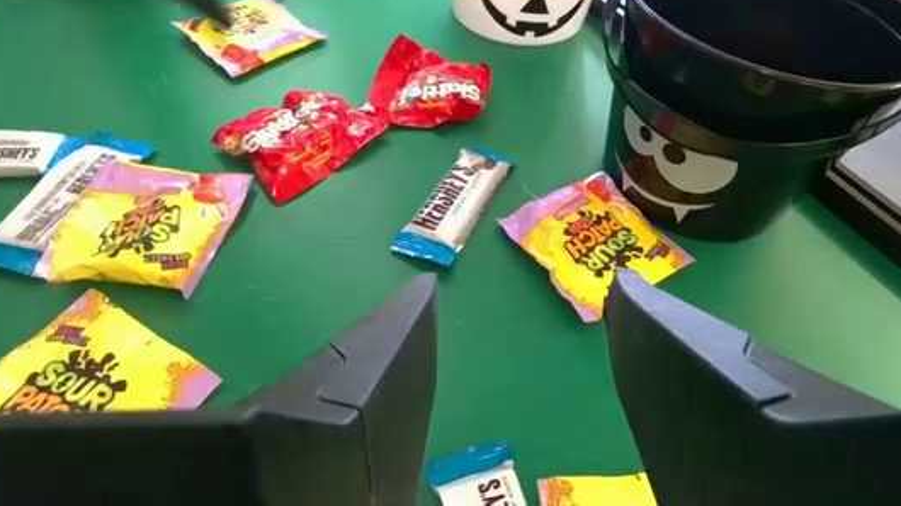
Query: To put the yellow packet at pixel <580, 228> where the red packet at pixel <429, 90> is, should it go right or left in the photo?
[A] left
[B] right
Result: [A]
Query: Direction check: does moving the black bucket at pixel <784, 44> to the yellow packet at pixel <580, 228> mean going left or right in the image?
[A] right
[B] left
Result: [B]
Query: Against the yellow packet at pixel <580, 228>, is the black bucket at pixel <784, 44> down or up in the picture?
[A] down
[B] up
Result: [B]
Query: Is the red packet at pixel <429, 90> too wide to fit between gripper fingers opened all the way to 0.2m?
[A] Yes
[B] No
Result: [B]
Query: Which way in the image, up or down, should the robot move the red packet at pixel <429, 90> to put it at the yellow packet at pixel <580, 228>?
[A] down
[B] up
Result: [A]
